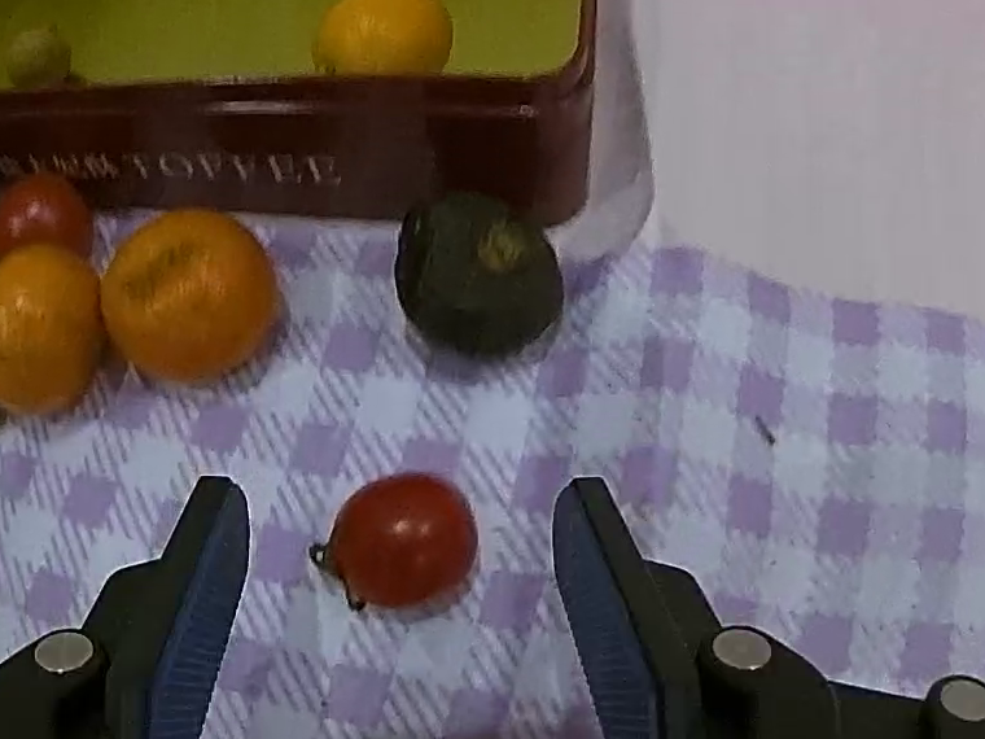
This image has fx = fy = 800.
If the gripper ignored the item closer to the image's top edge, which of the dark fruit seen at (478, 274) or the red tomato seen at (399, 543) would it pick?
The red tomato

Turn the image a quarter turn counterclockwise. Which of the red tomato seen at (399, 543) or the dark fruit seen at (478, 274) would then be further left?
The dark fruit

